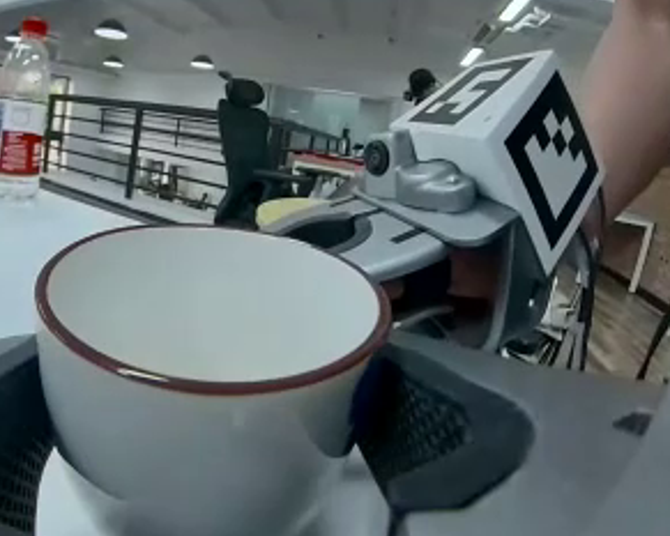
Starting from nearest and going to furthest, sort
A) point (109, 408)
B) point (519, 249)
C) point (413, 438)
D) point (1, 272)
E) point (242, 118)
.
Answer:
point (109, 408), point (413, 438), point (519, 249), point (1, 272), point (242, 118)

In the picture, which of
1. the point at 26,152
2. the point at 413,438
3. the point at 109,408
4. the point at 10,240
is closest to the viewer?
the point at 109,408

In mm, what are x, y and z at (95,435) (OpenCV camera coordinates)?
(-45, 38, 60)

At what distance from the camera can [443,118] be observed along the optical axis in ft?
0.521

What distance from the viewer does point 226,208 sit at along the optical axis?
1582 millimetres

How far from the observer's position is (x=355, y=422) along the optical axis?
8.7 centimetres

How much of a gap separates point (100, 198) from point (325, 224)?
11.055ft

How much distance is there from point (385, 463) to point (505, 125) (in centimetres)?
11.7

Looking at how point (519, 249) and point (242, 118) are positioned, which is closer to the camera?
point (519, 249)

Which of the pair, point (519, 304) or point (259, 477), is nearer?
point (259, 477)

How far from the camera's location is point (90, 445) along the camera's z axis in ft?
0.203

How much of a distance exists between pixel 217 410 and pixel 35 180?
420mm

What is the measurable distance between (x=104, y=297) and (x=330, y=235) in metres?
0.125

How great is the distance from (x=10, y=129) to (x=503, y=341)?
46.2cm

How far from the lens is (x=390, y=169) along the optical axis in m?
0.174

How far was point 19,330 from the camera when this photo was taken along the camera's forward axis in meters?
0.150

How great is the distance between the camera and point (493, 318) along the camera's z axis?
16.0 centimetres

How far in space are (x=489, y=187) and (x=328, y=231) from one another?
78 mm

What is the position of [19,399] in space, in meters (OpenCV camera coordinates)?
(-0.066, 0.036, 0.059)

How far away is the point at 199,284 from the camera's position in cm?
9.0

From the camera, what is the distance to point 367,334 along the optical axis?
0.268 ft

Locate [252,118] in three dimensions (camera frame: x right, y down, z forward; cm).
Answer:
(-39.9, -76.3, 164.3)

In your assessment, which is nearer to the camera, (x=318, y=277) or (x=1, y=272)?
(x=318, y=277)
